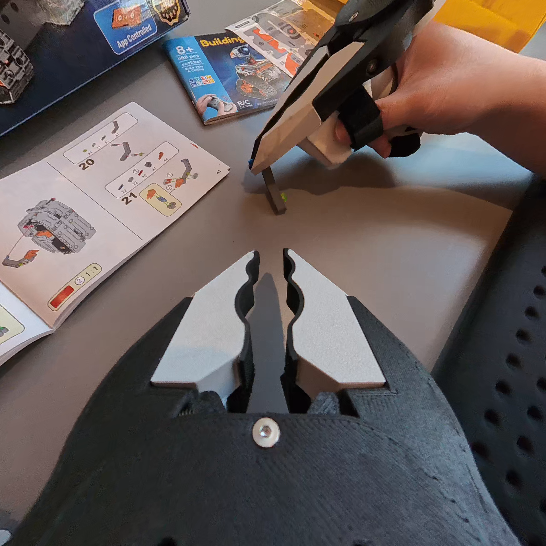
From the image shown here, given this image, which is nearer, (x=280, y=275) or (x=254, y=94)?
(x=280, y=275)

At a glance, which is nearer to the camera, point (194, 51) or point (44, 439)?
point (44, 439)

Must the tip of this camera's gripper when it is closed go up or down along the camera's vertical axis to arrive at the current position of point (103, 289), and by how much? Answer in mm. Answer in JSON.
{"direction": "down", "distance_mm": 27}

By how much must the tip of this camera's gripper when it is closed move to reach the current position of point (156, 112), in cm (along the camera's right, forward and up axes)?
(-11.5, 7.5, 14.5)

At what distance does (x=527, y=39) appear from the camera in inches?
9.40

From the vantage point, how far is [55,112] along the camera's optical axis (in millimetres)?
216

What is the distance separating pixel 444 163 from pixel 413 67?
0.122 metres

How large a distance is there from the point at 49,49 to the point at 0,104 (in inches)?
2.24

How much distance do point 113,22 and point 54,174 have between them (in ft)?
0.465

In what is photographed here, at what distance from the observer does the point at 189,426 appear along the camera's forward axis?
0.051 m

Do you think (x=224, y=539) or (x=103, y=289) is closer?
(x=224, y=539)

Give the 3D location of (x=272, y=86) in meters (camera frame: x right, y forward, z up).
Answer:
(0.000, 0.250, 0.203)

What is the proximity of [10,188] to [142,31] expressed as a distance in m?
0.185

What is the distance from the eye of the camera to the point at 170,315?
8.6 centimetres

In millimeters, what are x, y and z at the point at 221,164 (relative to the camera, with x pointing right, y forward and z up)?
(-48, 214, 102)

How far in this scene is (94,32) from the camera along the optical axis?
0.632 ft

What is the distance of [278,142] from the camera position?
167 millimetres

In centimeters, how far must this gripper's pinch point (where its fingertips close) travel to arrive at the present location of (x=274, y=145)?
8.1

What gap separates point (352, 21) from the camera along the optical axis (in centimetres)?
14.7

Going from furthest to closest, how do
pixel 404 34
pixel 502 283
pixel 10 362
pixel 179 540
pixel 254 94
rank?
pixel 254 94 > pixel 502 283 > pixel 10 362 > pixel 404 34 > pixel 179 540

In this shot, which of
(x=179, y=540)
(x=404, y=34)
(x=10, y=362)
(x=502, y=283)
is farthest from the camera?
(x=502, y=283)

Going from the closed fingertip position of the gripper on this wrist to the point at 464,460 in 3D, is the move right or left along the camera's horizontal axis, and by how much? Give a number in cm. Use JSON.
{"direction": "right", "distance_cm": 4.2}

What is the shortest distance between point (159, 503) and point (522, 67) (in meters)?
0.281

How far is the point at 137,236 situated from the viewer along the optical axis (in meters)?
0.181

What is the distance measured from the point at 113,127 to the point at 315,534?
29.8 cm

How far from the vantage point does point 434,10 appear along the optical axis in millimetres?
129

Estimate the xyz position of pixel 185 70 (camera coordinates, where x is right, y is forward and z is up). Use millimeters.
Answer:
(-92, 241, 212)
